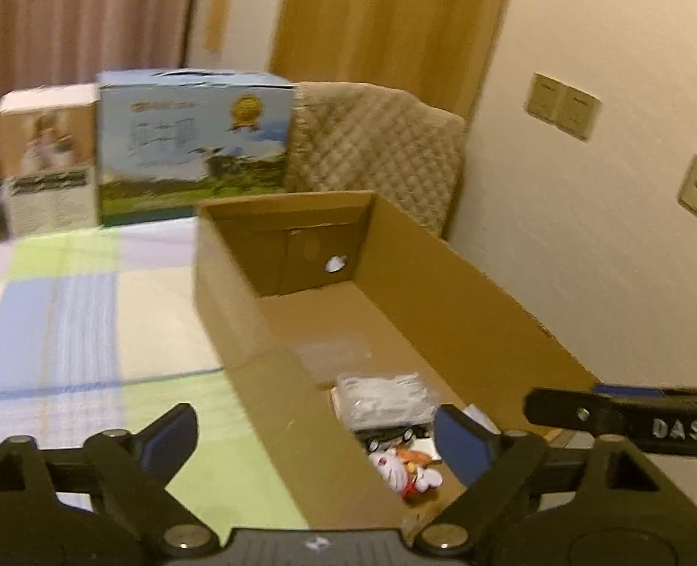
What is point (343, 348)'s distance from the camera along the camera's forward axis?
41.0 cm

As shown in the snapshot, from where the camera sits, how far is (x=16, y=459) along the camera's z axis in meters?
0.069

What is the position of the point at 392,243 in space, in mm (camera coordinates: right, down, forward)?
(48, -44, 484)

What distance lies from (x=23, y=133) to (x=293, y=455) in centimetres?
46.9

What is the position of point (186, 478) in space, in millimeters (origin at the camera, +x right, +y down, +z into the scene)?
(-120, 147, 291)

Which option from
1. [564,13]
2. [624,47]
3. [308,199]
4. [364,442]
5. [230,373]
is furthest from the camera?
[564,13]

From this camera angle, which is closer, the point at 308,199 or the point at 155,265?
the point at 308,199

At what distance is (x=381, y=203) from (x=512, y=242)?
1.693ft

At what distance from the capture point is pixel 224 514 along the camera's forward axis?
27.5 cm

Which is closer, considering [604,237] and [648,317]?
[648,317]

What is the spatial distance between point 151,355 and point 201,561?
0.370m

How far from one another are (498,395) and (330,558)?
1.207 ft

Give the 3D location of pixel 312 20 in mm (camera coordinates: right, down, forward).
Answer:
(-54, -441, 643)

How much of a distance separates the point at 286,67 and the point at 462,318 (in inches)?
20.47

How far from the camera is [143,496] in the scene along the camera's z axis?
6.5cm

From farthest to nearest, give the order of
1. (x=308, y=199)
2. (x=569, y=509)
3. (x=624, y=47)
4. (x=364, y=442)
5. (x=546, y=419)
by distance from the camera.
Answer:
(x=624, y=47) → (x=308, y=199) → (x=364, y=442) → (x=546, y=419) → (x=569, y=509)

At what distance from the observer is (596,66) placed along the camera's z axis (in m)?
0.648

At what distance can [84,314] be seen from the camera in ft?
1.293

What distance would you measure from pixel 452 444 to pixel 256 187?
1.842ft

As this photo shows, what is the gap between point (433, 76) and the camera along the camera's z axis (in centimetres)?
82.1

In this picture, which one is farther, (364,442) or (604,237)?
(604,237)

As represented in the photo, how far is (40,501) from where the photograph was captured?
0.055 metres

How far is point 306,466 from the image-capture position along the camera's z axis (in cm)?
26.0
